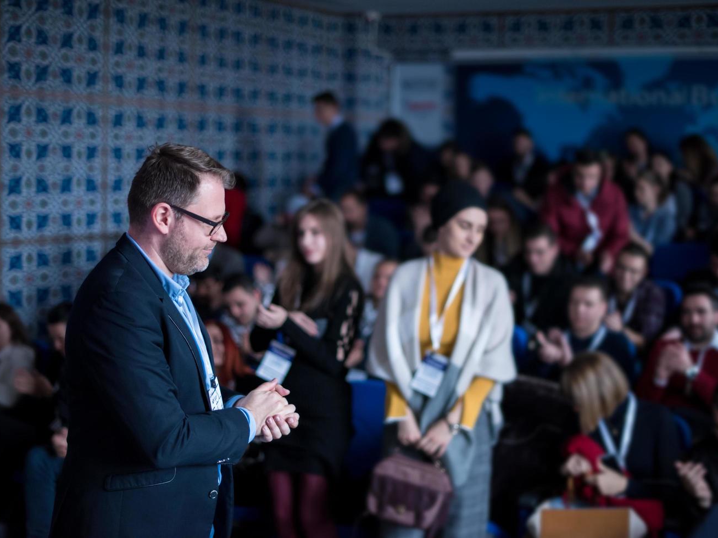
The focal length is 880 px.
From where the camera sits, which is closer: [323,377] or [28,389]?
[323,377]

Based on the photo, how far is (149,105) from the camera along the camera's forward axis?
236 inches

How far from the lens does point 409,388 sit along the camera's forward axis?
3.26 m

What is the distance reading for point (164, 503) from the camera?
1906 mm

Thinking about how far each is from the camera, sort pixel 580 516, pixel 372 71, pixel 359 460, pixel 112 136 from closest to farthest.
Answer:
1. pixel 580 516
2. pixel 359 460
3. pixel 112 136
4. pixel 372 71

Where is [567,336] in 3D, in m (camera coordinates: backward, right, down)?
(-4.45, 1.05, 0.34)

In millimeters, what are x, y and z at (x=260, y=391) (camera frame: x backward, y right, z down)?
(-2041, -230, 286)

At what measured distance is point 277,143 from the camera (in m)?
7.81

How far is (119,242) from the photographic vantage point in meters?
1.92

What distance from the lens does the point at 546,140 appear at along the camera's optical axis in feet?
27.9

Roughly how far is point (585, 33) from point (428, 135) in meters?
1.86

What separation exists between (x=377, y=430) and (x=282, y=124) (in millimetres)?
4383

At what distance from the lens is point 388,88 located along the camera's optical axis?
924 centimetres

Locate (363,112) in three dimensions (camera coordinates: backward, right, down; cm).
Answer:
(-901, 5, -161)

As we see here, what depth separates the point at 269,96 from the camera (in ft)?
24.8

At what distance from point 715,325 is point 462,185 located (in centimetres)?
182

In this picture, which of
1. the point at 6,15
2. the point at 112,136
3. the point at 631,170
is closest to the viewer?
the point at 6,15

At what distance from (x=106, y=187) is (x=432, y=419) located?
3207 mm

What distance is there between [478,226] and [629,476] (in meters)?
1.21

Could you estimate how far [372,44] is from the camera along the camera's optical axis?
348 inches

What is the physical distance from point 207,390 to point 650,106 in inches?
279

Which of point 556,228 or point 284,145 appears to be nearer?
point 556,228
